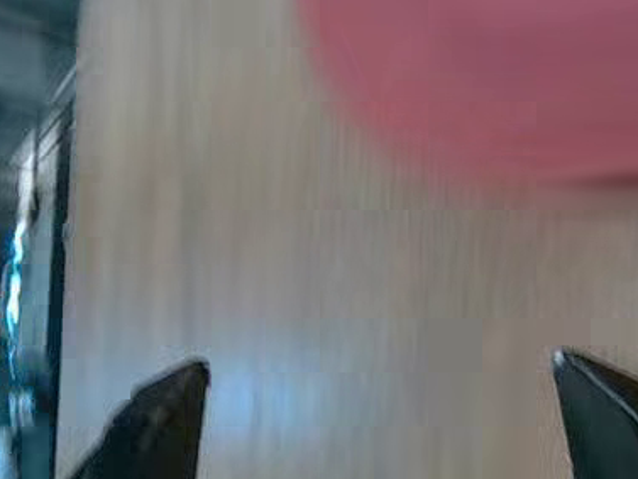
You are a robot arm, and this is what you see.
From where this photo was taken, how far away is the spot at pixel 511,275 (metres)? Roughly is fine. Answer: ~0.13 m
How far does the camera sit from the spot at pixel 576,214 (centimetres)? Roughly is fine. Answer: ~12 cm
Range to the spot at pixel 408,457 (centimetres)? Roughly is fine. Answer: ~15 cm
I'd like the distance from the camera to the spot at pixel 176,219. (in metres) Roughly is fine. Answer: ~0.30 m
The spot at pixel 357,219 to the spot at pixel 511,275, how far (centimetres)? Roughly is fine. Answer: ~6 cm
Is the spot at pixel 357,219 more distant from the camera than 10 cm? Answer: Yes
